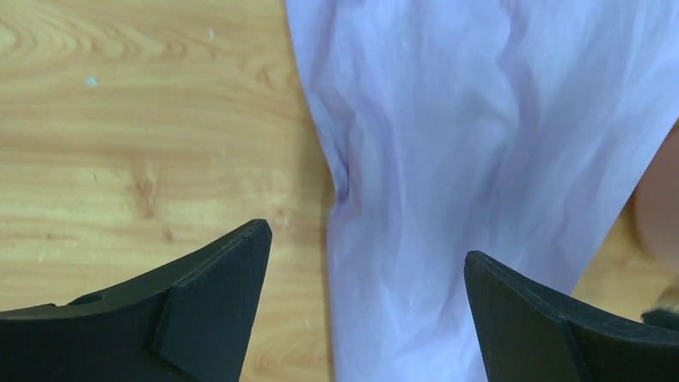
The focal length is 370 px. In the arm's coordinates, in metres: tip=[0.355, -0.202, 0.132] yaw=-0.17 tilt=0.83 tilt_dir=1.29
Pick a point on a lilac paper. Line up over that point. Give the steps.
Lilac paper: pixel (497, 107)
Going straight down, the gripper lands at: (347, 233)
Offset right in the image ~ 0.079 m
Offset up in the image ~ 0.073 m
Image right, in the arm's axes = (cos(yaw), sin(yaw)) = (cos(-0.17), sin(-0.17)) = (0.986, -0.169)
Image up, in the arm's axes = (-sin(yaw), cos(yaw)) = (0.169, 0.986)
Move = offset right * image right + offset up * image up = 0.079 * (0.986, -0.169) + 0.073 * (0.169, 0.986) = (0.090, 0.059) m
Goal = tip + move = (0.355, -0.202) + (0.090, 0.059) = (0.445, -0.143) m
Length of the move = sqrt(0.090**2 + 0.059**2) = 0.108 m
Already lined up (within 0.02 m)? 0.108 >= 0.02, so no
